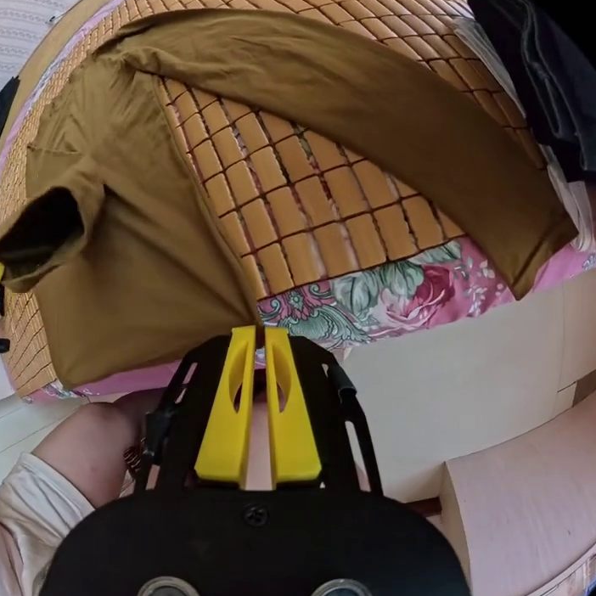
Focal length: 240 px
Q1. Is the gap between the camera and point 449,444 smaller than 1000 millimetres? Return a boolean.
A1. True

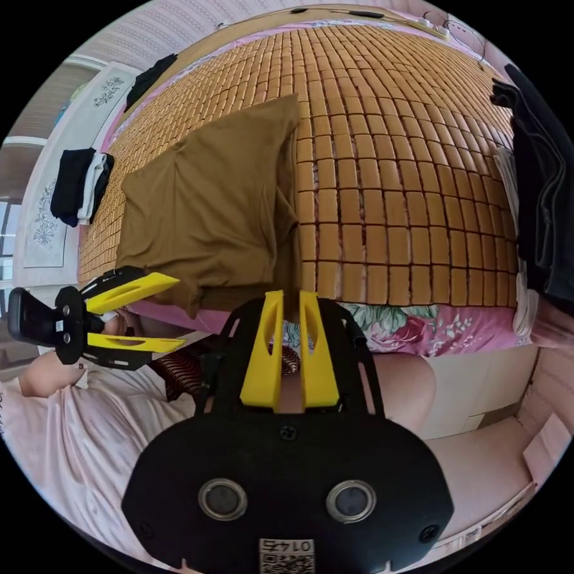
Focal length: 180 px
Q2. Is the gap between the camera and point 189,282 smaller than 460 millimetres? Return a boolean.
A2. True

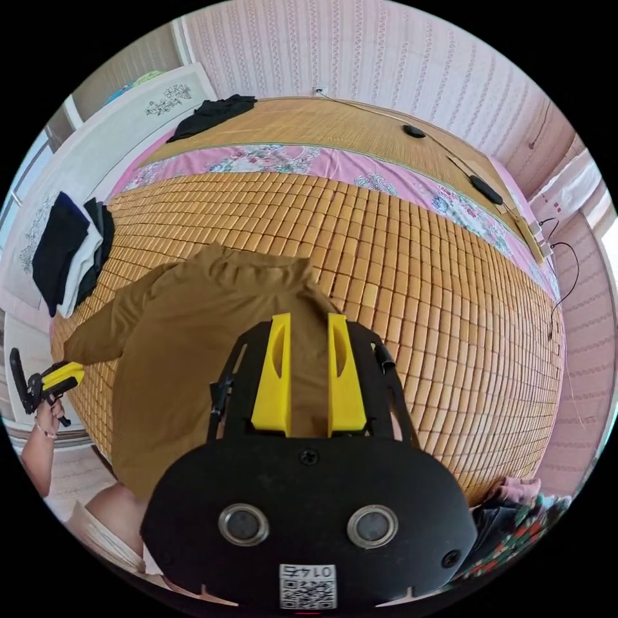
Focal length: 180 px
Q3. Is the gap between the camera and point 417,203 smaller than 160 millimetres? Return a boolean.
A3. False

